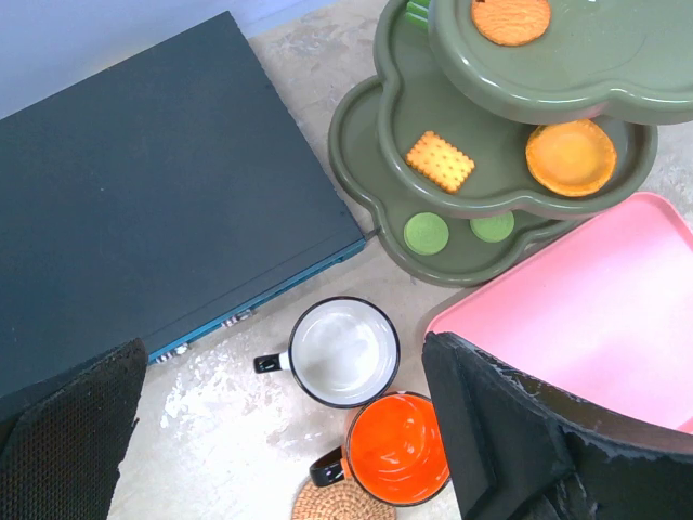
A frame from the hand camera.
Between the spot at pixel (x=233, y=217) and the spot at pixel (x=357, y=33), the one closer to the camera is the spot at pixel (x=233, y=217).
The distance from the camera to the spot at pixel (x=10, y=273) is 41.5 cm.
The distance between the lens and the spot at pixel (x=351, y=229) is 44.6 cm.
The distance of the spot at pixel (x=175, y=284) from the spot at pixel (x=10, y=273) is about 15.8 cm.
